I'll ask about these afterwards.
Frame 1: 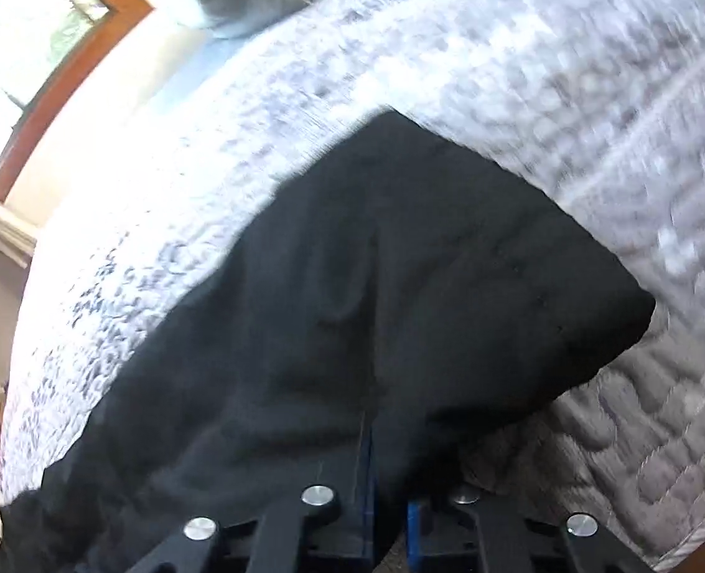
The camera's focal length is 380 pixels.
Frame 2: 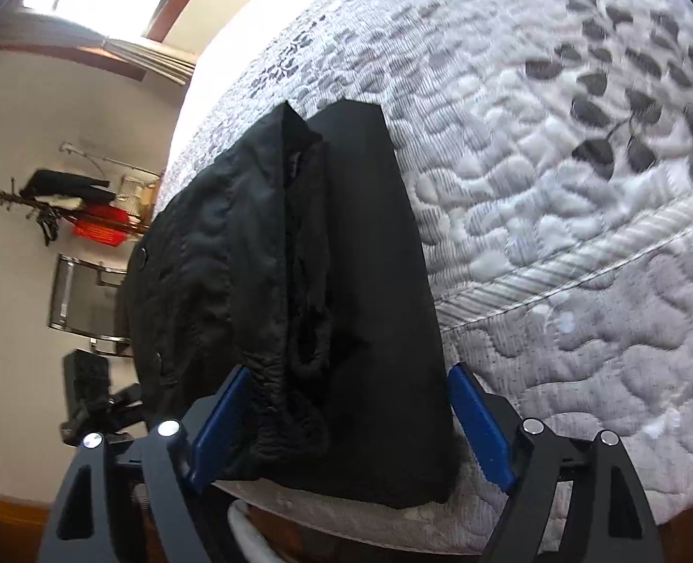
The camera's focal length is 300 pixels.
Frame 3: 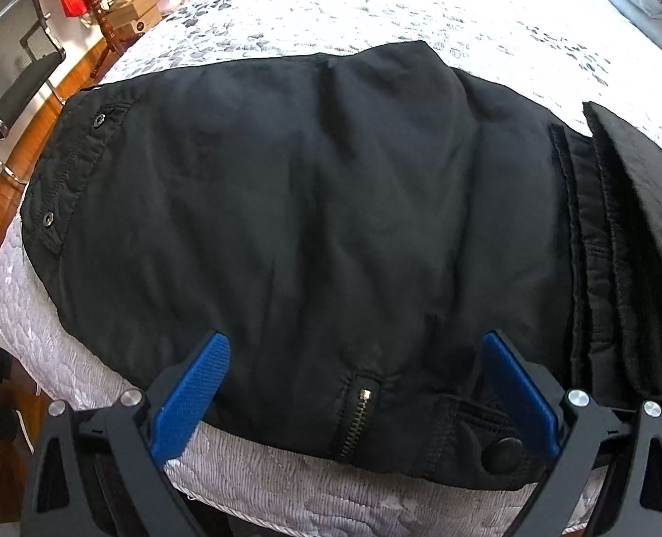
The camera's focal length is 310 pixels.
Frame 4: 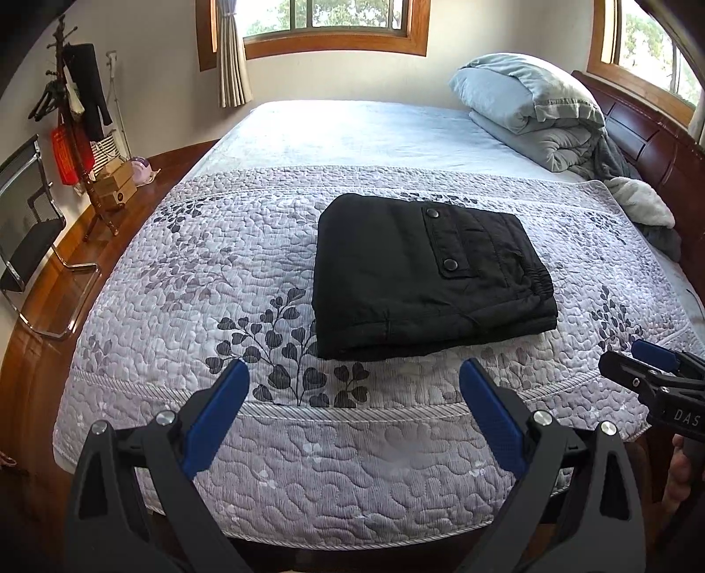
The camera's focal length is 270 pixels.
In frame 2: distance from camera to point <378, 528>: 13.8 cm.
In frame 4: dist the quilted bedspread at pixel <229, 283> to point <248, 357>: 13.6 cm.
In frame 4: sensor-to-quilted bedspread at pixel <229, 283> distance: 38.2 cm.
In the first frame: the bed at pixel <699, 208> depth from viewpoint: 12.1 cm.
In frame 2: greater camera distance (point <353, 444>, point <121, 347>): Point <121, 347>.
